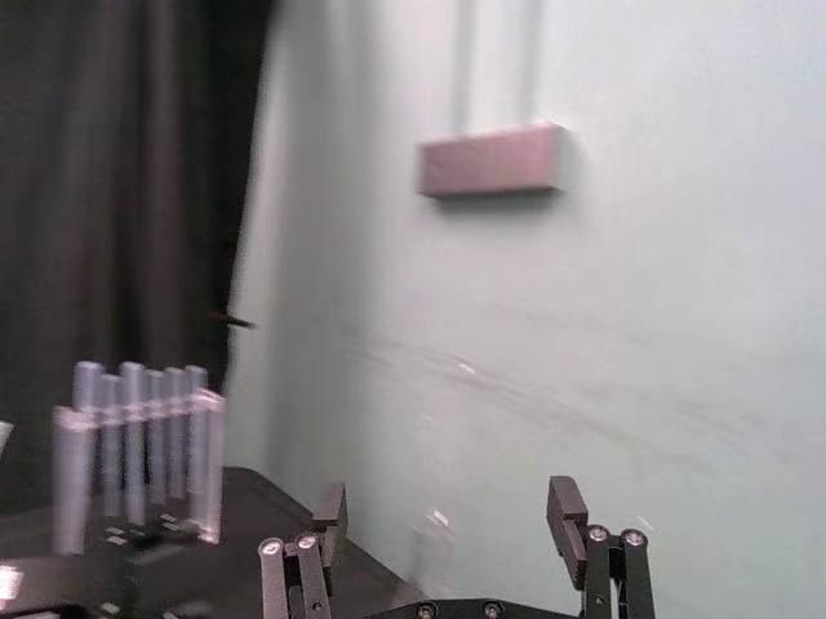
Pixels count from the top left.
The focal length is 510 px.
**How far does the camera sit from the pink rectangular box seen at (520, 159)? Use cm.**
84.7

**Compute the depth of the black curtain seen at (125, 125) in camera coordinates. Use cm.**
103.6

